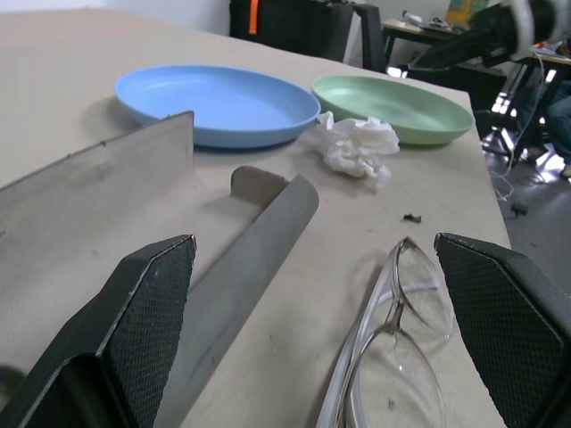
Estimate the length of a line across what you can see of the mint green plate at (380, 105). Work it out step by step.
Actual size ≈ 18.1 cm
Opposite edges: (313, 84), (464, 132)
Size in the image = √((464 - 313)² + (132 - 84)²) = 158 px
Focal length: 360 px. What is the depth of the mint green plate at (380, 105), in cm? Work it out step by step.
Distance = focal length × actual size / size in the image = 360 × 18.1 / 158 = 41.2 cm
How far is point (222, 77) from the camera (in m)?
0.424
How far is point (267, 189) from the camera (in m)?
0.221
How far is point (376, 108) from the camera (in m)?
0.456
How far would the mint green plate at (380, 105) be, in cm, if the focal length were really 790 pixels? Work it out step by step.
Distance = focal length × actual size / size in the image = 790 × 18.1 / 158 = 90.5 cm
